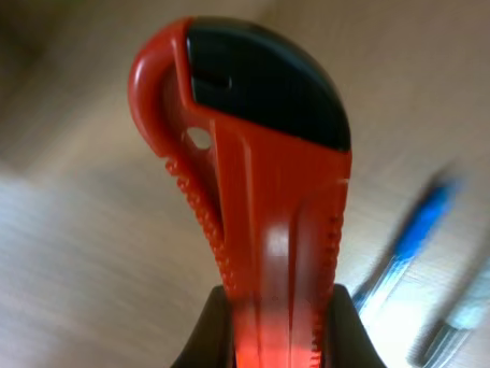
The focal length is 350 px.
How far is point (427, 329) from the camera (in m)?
0.237
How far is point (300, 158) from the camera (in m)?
0.064
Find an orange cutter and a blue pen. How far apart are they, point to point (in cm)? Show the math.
Orange cutter: at (225, 81), depth ≈ 6.0 cm
Blue pen: at (432, 208), depth ≈ 20.8 cm
Difference in the image plane ≈ 10.7 cm
Depth difference = 20.8 − 6.0 = 14.8 cm
Straight-line distance = √(difference in the image plane² + depth difference²) = √(10.7² + 14.8²) = 18.3 cm
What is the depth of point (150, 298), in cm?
24.8
